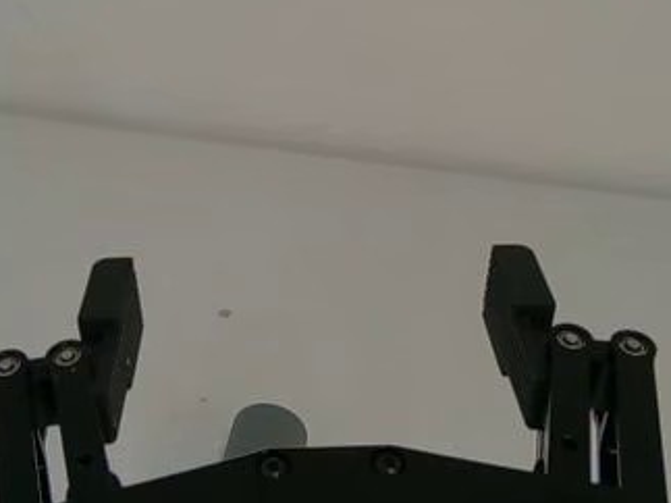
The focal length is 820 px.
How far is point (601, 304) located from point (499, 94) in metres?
0.133

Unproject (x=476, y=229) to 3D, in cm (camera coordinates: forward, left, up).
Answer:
(41.9, -7.1, 1.2)

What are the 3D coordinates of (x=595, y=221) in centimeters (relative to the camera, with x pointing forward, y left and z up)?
(42.5, -13.2, 1.6)

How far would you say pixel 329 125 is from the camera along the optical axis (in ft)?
1.546

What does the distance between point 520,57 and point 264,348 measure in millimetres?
206

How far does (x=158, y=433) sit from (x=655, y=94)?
0.299m

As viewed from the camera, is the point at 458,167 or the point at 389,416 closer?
the point at 389,416

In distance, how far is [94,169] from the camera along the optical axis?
18.24 inches

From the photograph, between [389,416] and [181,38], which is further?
[181,38]

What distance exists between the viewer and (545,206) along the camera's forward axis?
43.6cm

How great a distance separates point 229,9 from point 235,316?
0.595 ft

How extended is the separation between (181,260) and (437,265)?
0.124 meters

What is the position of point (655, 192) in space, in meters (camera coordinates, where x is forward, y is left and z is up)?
(0.454, -0.174, 0.033)

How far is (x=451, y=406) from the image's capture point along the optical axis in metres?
0.313

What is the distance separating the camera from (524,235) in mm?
412

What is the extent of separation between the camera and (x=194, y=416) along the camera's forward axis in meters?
0.312

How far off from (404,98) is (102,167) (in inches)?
6.96

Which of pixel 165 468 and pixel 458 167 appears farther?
pixel 458 167

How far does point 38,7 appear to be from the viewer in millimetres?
467

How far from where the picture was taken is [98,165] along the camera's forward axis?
465mm

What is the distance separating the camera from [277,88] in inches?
18.30
